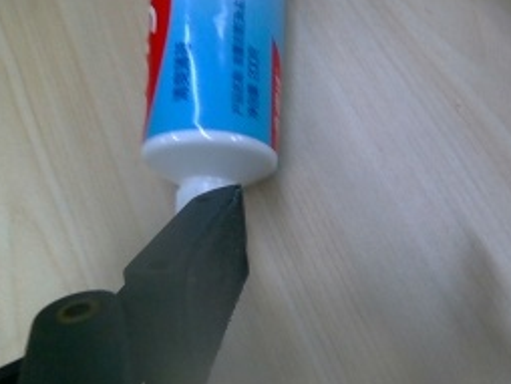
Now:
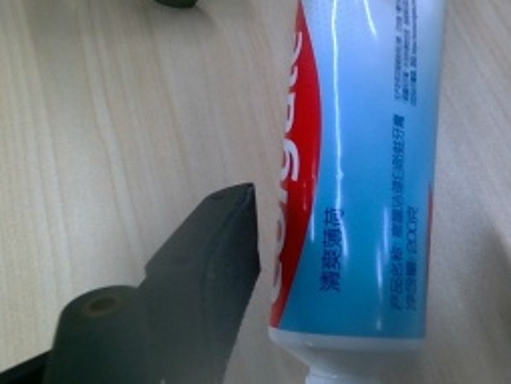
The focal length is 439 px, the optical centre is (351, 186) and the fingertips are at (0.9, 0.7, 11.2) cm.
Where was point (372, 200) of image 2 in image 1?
[215, 37]
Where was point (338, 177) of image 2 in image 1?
[186, 21]
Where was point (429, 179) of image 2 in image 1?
[273, 38]
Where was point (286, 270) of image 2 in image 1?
[149, 98]
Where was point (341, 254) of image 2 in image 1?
[189, 75]
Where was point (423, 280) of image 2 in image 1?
[268, 107]
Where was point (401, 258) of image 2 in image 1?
[242, 80]
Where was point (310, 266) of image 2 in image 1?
[165, 86]
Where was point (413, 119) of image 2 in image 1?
out of view
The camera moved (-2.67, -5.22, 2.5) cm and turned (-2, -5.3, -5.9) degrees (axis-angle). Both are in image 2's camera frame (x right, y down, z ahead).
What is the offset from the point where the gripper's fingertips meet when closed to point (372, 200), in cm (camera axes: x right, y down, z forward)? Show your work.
In image 1: (215, 37)
Lens distortion: small
Without the rotation = (215, 37) rotated by (2, 5.3, 5.9) degrees = (273, 12)
Disparity in y = 12 - 200 = -188 px
Pixels from centre = 12 - 186 = -174 px
Depth = (focal length * move down - pixels from centre * move ahead) / disparity = (439 * (-5.22) - (-174) * 2.5) / (-188) = (-2291.58 - (-435)) / (-188) = -1856.58 / (-188) = 9.9 cm
Right of the camera = (x - centre x) * depth / focal length = (372 - 351) * 9.9 / 439 = 0.5 cm
Down from the camera = (y - centre y) * depth / focal length = (200 - 186) * 9.9 / 439 = 0.3 cm
Offset = (right, down, depth) - fingertips = (0.5, 0.3, 9.9) - (0.9, 0.7, 11.2) = (-0.4, -0.4, -1.3) cm
Between the fingers? yes
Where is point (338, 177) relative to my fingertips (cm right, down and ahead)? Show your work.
In image 1: (186, 21)
Lens distortion: small
Without the rotation = (186, 21) rotated by (2, 5.3, 5.9) degrees = (247, -6)
Disparity in y = -6 - 177 = -183 px
Pixels from centre = -6 - 186 = -192 px
Depth = (focal length * move down - pixels from centre * move ahead) / disparity = (439 * (-5.22) - (-192) * 2.5) / (-183) = (-2291.58 - (-480)) / (-183) = -1811.58 / (-183) = 9.9 cm
Right of the camera = (x - centre x) * depth / focal length = (338 - 351) * 9.9 / 439 = -0.3 cm
Down from the camera = (y - centre y) * depth / focal length = (177 - 186) * 9.9 / 439 = -0.2 cm
Offset = (right, down, depth) - fingertips = (-0.3, -0.2, 9.9) - (0.9, 0.7, 11.2) = (-1.2, -0.9, -1.3) cm
Between the fingers? maybe
